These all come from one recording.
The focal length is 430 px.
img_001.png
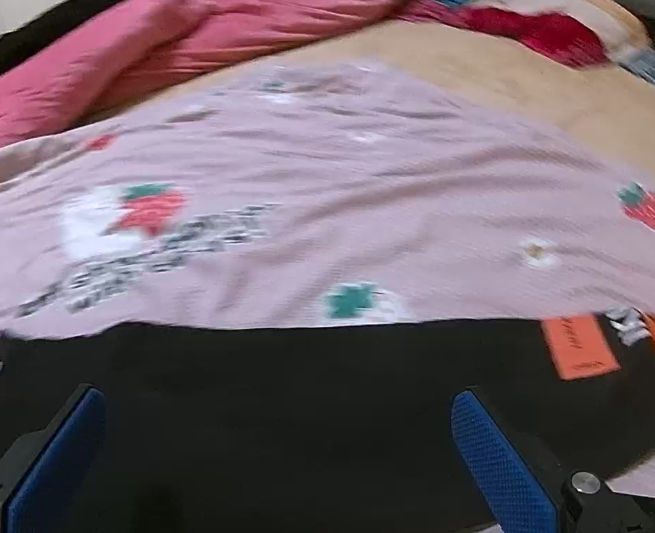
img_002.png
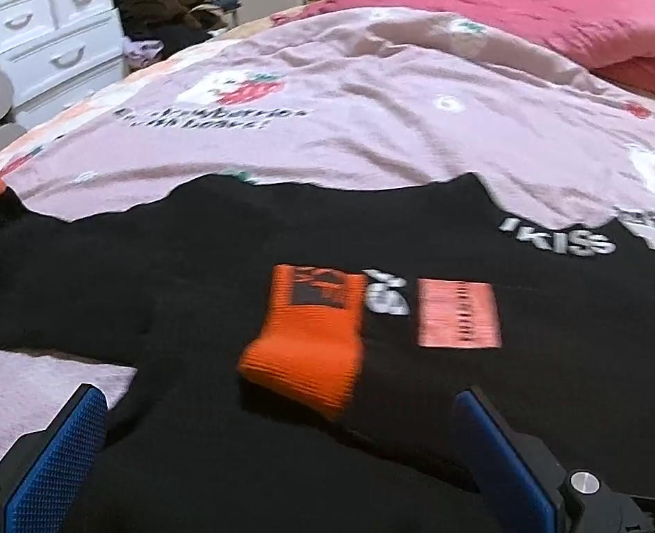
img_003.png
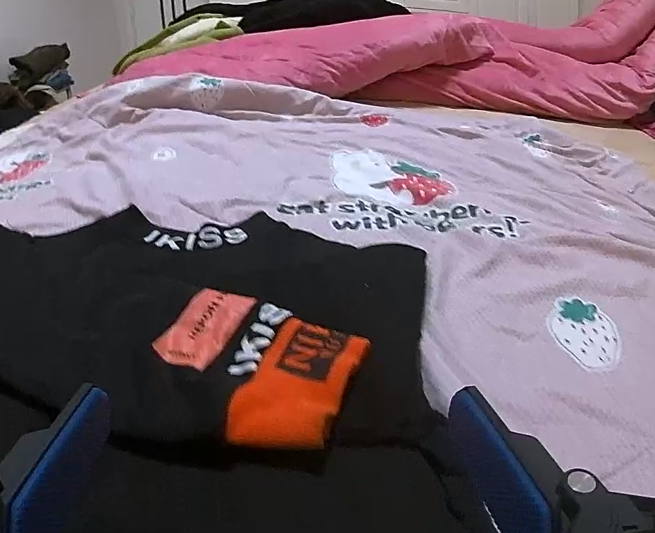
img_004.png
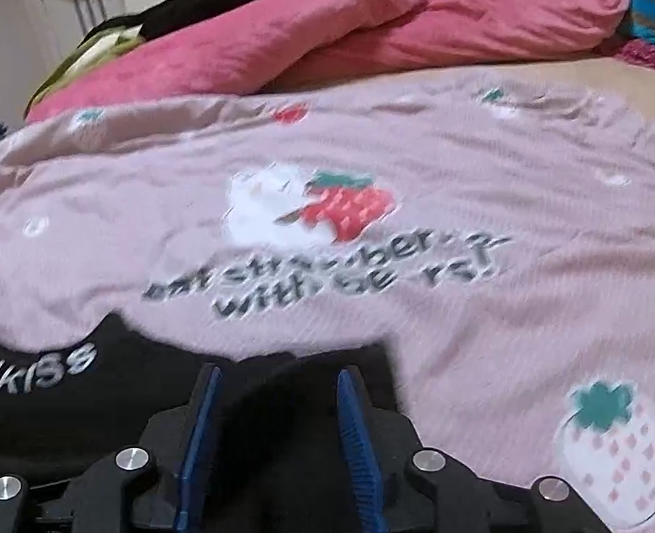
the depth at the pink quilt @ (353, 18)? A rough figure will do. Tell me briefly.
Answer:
About 0.69 m.
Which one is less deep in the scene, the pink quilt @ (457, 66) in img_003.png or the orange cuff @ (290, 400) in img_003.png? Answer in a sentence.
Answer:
The nearer one is the orange cuff.
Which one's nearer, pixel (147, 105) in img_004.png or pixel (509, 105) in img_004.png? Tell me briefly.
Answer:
Looks like pixel (509, 105) in img_004.png.
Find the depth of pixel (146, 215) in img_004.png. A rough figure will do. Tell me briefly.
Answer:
Maybe 0.38 m.
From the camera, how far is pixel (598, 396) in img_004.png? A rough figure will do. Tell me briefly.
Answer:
Roughly 0.17 m from the viewpoint.
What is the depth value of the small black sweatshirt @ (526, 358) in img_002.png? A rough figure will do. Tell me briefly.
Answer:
Estimated at 0.20 m.
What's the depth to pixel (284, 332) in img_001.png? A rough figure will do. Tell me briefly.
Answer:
Around 0.27 m.
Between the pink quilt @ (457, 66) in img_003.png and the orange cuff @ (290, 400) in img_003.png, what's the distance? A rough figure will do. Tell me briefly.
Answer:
About 0.93 m apart.
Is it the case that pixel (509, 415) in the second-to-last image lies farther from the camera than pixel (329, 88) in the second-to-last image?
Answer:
No
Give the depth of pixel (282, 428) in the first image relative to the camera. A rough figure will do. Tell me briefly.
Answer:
Maybe 0.22 m.
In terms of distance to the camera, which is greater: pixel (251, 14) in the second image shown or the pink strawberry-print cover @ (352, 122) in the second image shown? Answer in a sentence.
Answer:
Pixel (251, 14) in the second image shown, it's more distant.
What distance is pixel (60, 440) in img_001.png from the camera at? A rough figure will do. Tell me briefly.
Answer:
Estimated at 0.08 m.
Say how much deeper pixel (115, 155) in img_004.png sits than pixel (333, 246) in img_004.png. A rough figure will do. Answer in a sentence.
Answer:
That's about 0.22 m.
